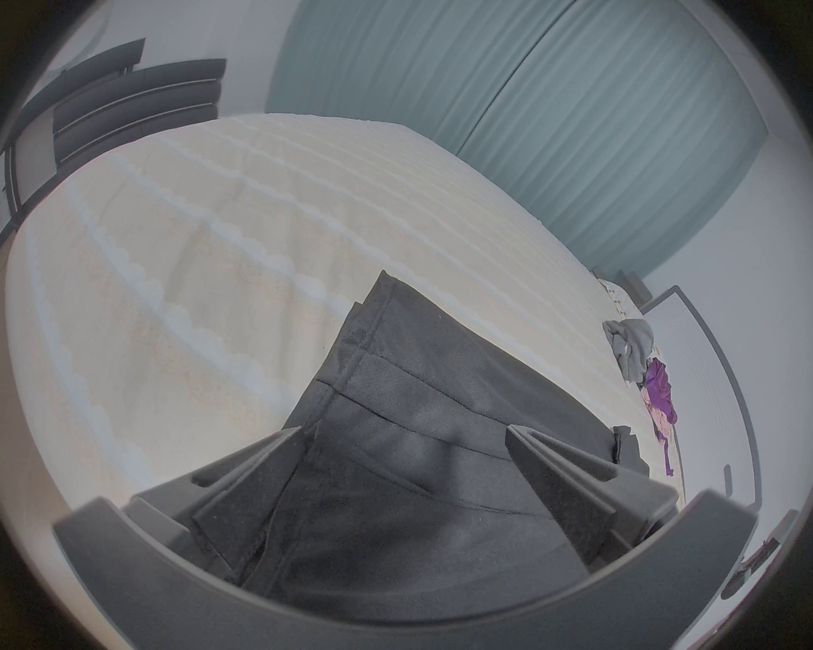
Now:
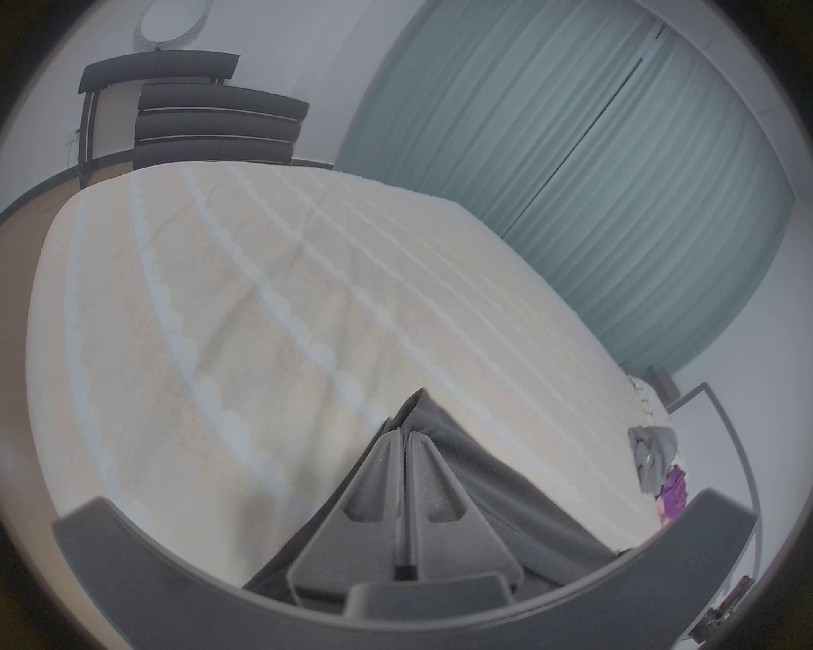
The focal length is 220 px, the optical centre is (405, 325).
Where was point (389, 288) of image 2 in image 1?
[337, 201]
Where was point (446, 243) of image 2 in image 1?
[393, 160]
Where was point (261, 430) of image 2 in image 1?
[233, 336]
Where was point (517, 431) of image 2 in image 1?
[487, 314]
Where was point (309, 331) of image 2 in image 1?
[263, 246]
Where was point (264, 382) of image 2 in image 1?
[228, 296]
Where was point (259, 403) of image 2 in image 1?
[227, 314]
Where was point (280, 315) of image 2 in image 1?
[233, 239]
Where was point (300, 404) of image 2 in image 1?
[266, 307]
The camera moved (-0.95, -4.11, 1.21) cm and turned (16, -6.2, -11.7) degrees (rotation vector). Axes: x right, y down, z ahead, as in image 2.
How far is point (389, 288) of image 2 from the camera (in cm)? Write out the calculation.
Same point in image 1: (337, 201)
Lens distortion: too large to triangulate
Depth ≈ 25.1 cm
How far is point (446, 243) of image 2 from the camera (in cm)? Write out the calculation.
Same point in image 1: (393, 160)
Lens distortion: too large to triangulate
Depth ≈ 48.2 cm
